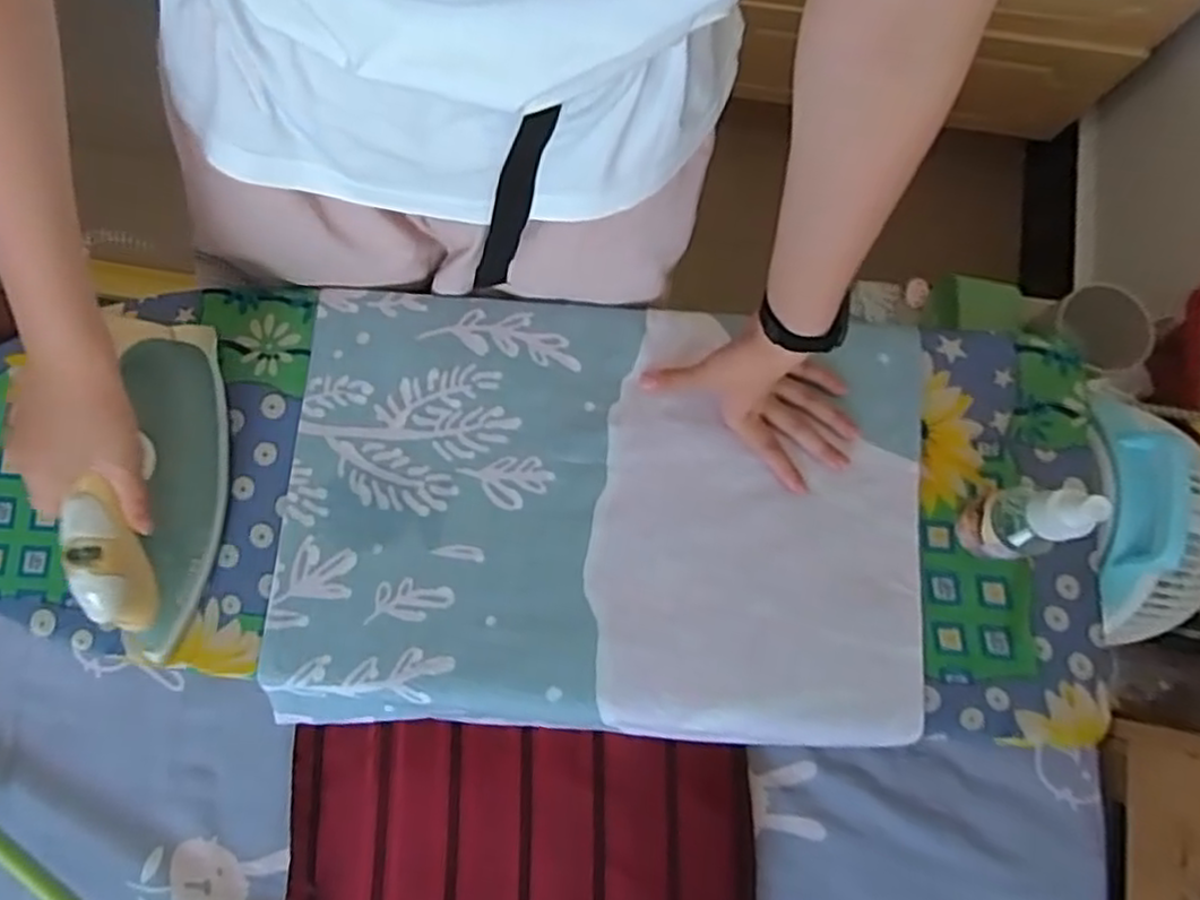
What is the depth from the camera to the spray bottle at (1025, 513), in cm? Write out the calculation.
Edges: (957, 533), (1113, 506)
Physical size across the view ≈ 10.5 cm
Size in the image = √((1113 − 957)² + (533 − 506)²) = 158 px
Focal length ≈ 780 px
Depth = focal length × physical size / size in the image = 780 × 10.5 / 158 = 51.8 cm
